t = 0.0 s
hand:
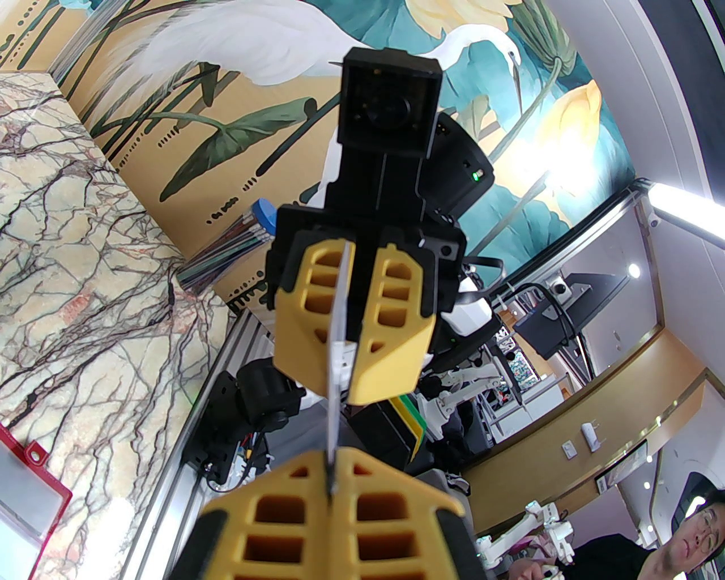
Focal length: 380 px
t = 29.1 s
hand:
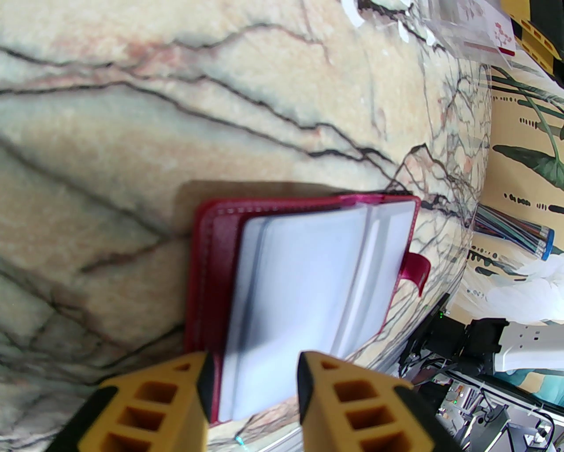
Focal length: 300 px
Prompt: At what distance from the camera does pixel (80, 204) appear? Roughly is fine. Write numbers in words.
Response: Six centimetres

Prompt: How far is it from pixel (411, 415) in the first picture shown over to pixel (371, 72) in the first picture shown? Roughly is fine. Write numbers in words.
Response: Eighty-eight centimetres

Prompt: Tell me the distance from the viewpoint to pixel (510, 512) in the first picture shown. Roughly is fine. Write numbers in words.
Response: Two hundred thirty-nine centimetres

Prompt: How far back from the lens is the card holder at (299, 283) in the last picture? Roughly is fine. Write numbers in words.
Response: Ten centimetres

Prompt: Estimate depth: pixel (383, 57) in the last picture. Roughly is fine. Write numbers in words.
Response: Eleven centimetres

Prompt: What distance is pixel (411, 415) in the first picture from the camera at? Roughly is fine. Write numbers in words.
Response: Eighty-eight centimetres

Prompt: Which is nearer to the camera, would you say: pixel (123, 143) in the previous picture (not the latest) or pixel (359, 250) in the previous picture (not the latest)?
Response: Pixel (359, 250) in the previous picture (not the latest)

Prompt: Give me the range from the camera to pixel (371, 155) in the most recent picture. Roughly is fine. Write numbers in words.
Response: Thirteen centimetres

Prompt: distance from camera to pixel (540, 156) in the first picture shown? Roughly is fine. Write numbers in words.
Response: Sixty-five centimetres

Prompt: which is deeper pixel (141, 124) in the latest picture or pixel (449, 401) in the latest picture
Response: Pixel (449, 401) in the latest picture

